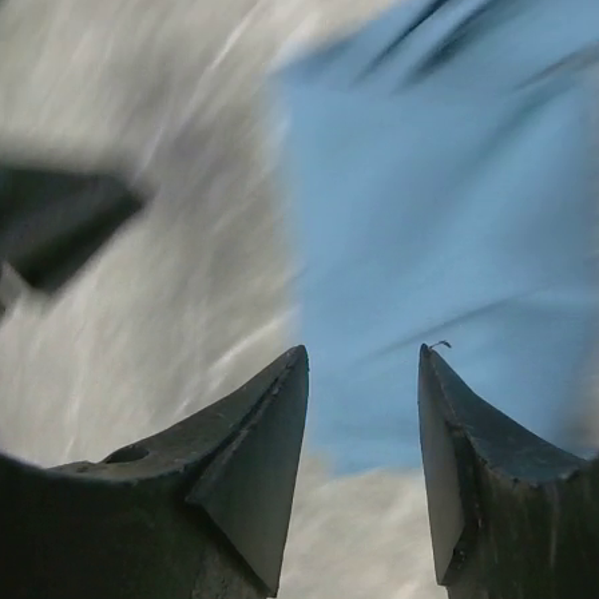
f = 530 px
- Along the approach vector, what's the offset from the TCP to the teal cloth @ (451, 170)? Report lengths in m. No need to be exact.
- 0.11 metres.
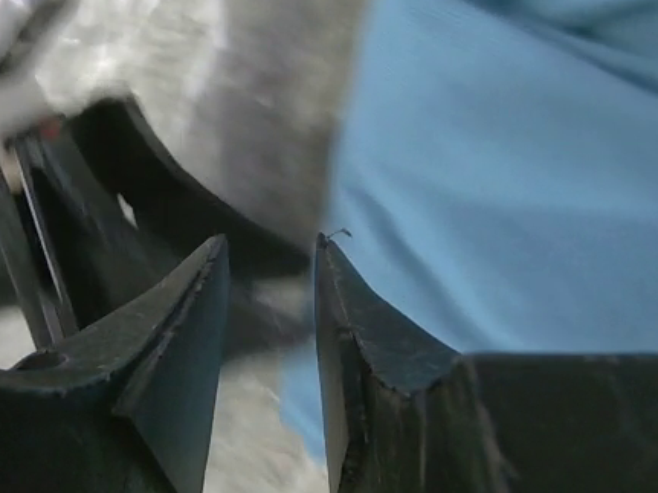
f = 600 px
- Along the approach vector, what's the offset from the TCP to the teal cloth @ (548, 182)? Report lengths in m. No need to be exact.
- 0.04 metres.
